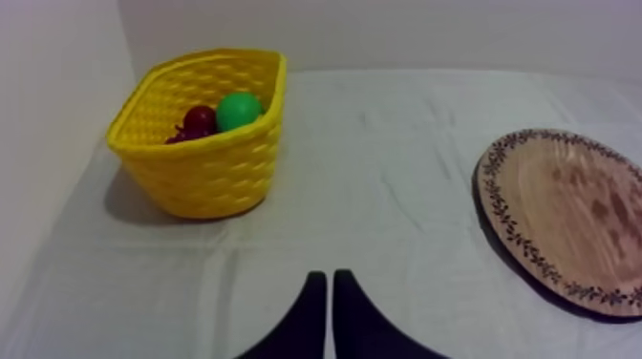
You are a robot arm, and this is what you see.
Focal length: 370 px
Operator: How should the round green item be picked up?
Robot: Gently, without squeezing hard
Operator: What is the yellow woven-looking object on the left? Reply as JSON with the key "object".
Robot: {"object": "basket"}
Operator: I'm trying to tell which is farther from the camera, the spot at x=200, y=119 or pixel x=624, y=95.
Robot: pixel x=624, y=95
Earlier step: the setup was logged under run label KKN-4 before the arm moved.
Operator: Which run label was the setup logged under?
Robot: Run label KKN-4
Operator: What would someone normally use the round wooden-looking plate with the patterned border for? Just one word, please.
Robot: Serving
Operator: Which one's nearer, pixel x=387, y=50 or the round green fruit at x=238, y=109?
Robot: the round green fruit at x=238, y=109
